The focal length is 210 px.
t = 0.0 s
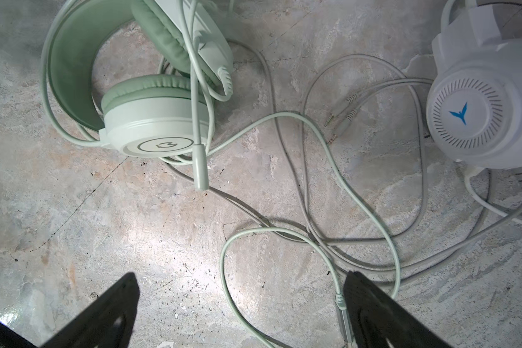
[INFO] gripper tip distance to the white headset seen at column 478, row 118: 22.7 centimetres
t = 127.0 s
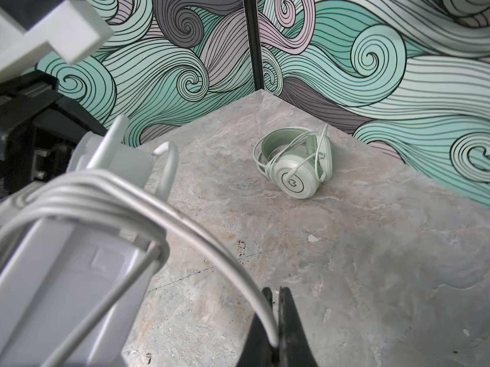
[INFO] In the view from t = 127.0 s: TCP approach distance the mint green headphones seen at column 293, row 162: 31.3 centimetres
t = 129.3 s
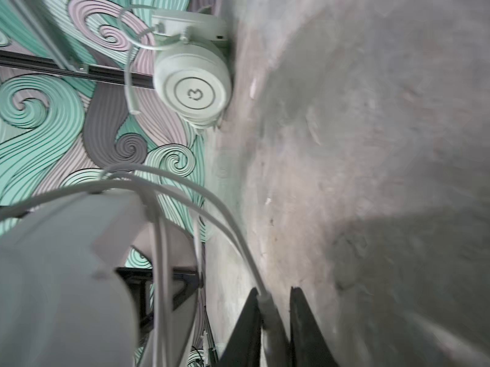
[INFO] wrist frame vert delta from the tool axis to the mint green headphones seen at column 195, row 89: up: 6.6 centimetres
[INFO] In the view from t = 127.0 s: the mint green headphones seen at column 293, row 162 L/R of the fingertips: right
